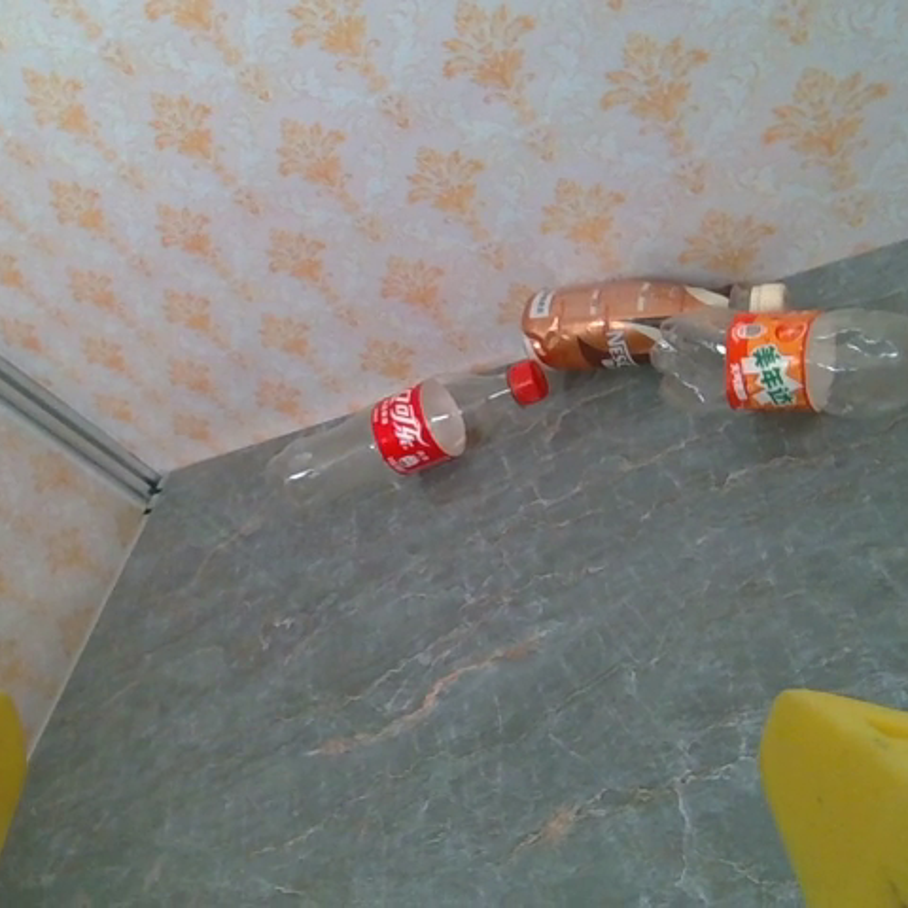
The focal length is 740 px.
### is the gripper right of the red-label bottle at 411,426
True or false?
false

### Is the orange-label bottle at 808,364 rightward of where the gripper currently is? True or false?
true

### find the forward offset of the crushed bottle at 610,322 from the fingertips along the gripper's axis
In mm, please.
approx. 401 millimetres

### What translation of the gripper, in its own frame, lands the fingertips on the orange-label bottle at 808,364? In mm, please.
right: 212 millimetres; down: 52 millimetres; forward: 285 millimetres

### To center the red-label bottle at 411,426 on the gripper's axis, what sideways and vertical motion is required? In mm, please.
right: 15 millimetres; down: 149 millimetres

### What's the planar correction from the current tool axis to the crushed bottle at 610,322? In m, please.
right: 0.143 metres; down: 0.065 metres

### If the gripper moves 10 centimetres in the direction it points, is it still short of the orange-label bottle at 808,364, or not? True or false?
true

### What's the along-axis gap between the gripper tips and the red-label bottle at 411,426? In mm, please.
approx. 423 millimetres

